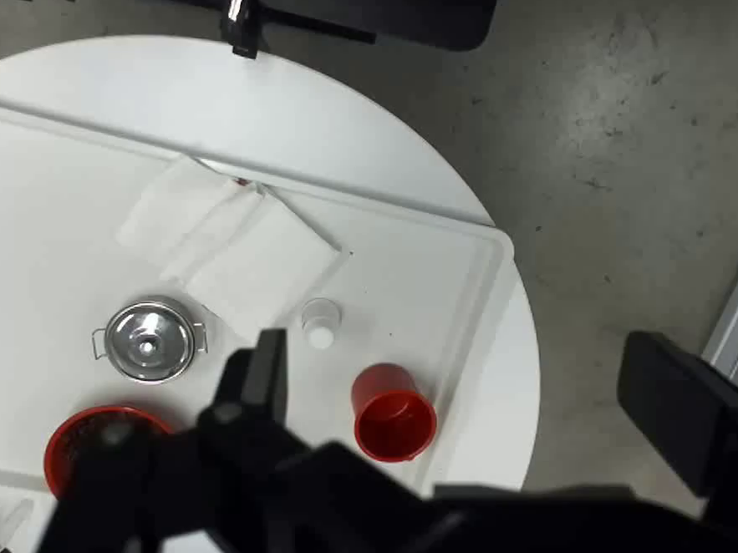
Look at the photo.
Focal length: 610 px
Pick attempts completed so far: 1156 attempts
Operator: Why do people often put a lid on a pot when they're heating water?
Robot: A lid traps heat and steam, so the water boils sooner and less energy is wasted.
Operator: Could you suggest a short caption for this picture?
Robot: Tabletop items beneath a robot gripper
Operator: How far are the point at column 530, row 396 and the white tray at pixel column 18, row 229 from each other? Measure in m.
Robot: About 0.62 m
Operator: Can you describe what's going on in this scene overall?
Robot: The camera looks down at a round white table with a large white tray on it, holding a red cup, a red bowl, a small shiny metal pot, a little white container and some folded white cloth or paper. Dark, blurry gripper parts cover the bottom of the view, and a stained grey floor shows around the table.
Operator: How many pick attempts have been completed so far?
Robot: So far, 1156 attempts have been completed.
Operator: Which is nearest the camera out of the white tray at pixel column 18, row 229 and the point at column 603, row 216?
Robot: The white tray at pixel column 18, row 229
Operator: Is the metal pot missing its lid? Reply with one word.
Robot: No
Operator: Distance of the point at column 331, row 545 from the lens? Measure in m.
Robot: About 0.09 m
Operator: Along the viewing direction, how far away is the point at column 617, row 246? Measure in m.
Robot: About 1.58 m
